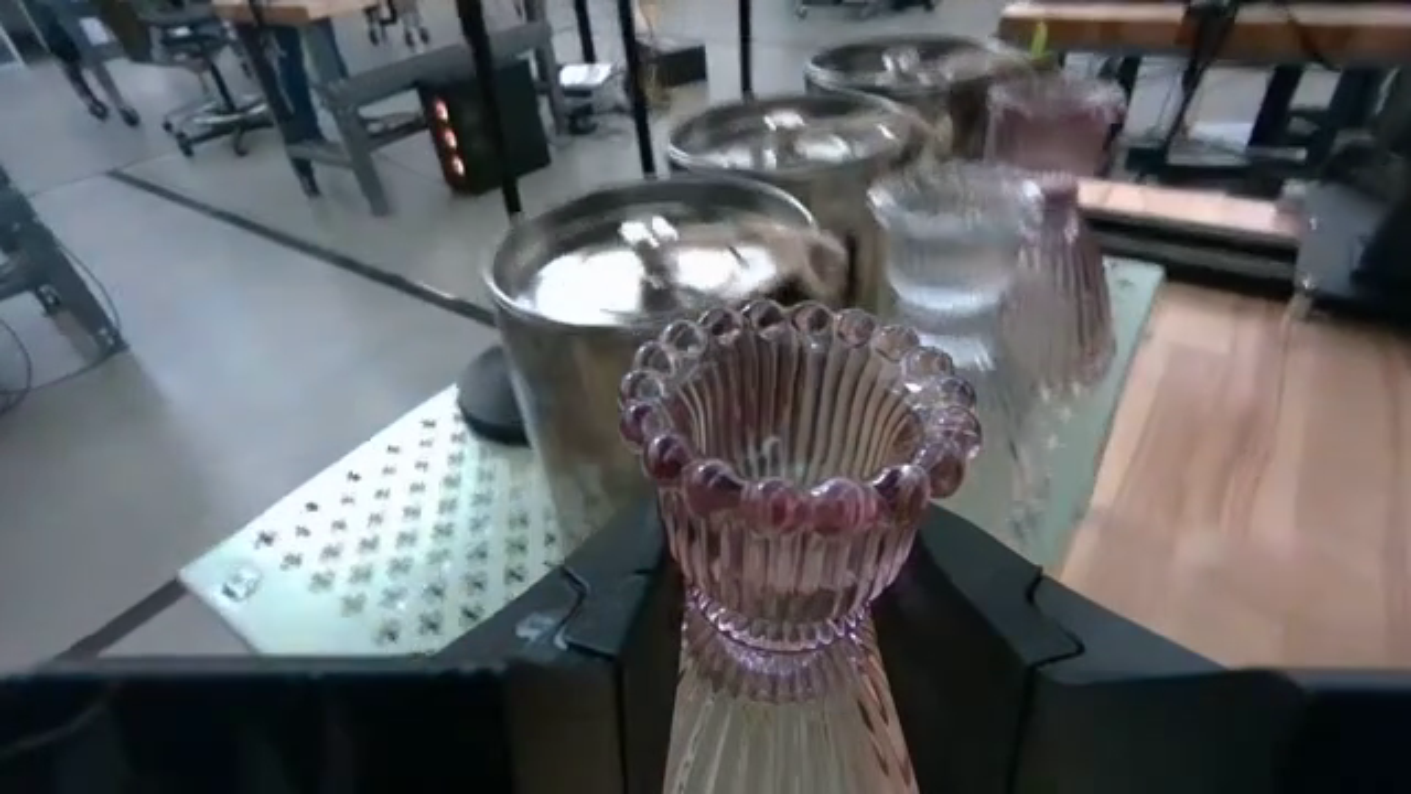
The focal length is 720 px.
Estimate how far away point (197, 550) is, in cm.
155.9
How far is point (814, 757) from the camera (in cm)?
9.9
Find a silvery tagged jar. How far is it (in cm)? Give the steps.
Pixel: (649, 252)
Edge pixels: (525, 419), (755, 184)
Apparent size = sqrt((755 - 525)^2 + (419 - 184)^2) = 329 px
True size: about 8.2 cm
Depth = focal length * true size / apparent size = 720 * 8.2 / 329 = 17.9 cm
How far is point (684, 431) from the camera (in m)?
0.088
